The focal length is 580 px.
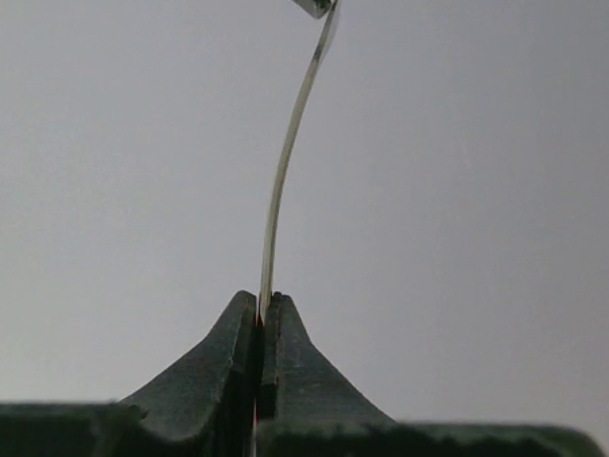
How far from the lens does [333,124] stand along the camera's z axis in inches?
26.12

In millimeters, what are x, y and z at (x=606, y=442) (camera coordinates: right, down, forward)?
(272, 192, 523)

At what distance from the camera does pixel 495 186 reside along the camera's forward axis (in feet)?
1.940

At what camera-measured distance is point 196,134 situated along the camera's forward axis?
72.4 cm

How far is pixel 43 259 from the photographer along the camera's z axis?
30.73 inches

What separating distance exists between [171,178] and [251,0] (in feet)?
0.796

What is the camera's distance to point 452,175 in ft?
1.996

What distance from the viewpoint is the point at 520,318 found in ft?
1.852

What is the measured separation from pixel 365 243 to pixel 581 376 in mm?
242

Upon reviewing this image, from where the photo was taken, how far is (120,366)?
0.713 m

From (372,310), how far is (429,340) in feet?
0.214

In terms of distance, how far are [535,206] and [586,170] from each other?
0.058m

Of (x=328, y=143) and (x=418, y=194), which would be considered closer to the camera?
(x=418, y=194)

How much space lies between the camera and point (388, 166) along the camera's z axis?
2.078 feet

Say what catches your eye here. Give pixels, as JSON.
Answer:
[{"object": "thin metal fork", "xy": [293, 136]}]

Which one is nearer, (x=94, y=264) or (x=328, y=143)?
(x=328, y=143)

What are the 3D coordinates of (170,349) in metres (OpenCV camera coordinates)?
(-0.161, 0.145, 0.692)

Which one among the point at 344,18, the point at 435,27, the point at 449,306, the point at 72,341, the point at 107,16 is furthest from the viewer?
the point at 107,16
